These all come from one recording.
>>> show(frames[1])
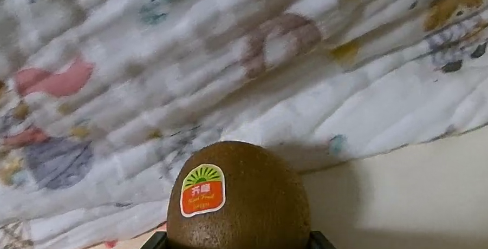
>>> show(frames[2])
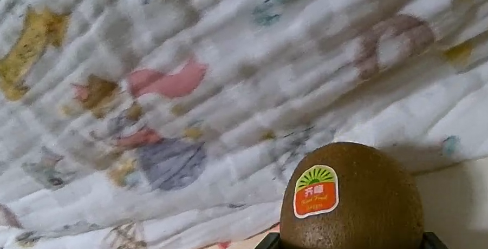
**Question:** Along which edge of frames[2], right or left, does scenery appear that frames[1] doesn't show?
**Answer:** left

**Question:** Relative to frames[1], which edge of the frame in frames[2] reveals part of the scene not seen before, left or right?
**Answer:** left

